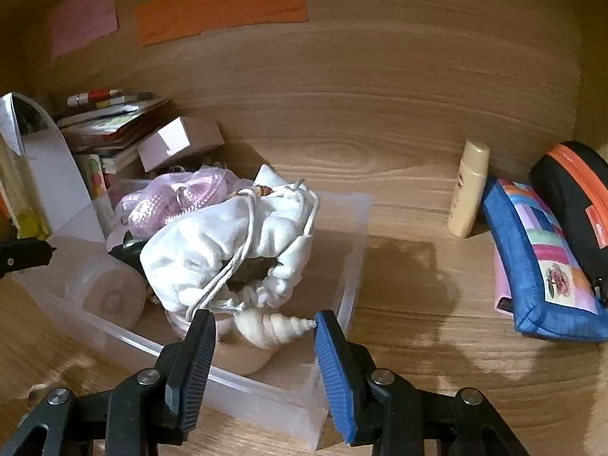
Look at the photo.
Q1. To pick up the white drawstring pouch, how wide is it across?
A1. 0.052 m.

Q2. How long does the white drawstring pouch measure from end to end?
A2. 0.081 m.

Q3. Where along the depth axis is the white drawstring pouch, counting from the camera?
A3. 0.118 m.

